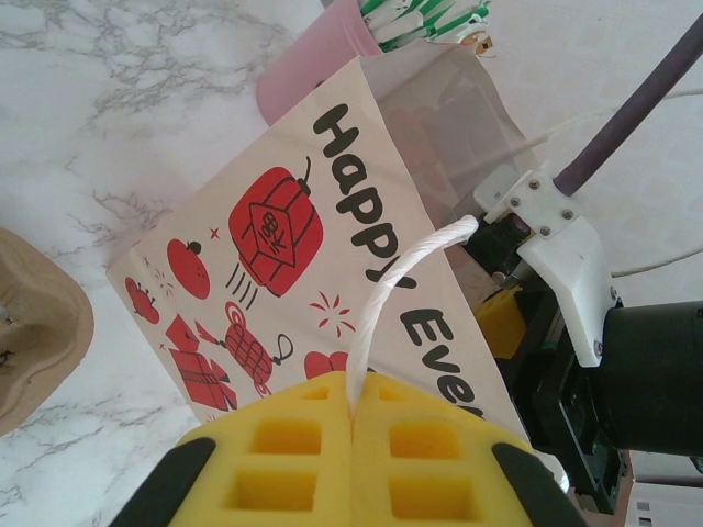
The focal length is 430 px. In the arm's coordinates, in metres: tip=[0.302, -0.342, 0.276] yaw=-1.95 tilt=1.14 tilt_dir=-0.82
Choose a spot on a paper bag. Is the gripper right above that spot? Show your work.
Paper bag: at (249, 284)
Spot straight below the gripper: (70, 436)
Error right in the picture ≈ 0.028 m
Error up in the picture ≈ 0.066 m
Picture right, in the arm's axes = (cos(yaw), sin(yaw)) = (cos(-1.95), sin(-1.95)) = (-0.370, -0.929)
Picture up, in the arm's axes = (-sin(yaw), cos(yaw)) = (0.929, -0.370)
Move = error right * picture right + error up * picture up = 0.028 * (-0.370, -0.929) + 0.066 * (0.929, -0.370) = (0.051, -0.050) m
New position = tip + move = (0.302, -0.342) + (0.051, -0.050) = (0.353, -0.392) m
Distance to move = sqrt(0.051^2 + (-0.050)^2) = 0.071 m
Lined up (within 0.02 m)? 0.071 >= 0.02, so no
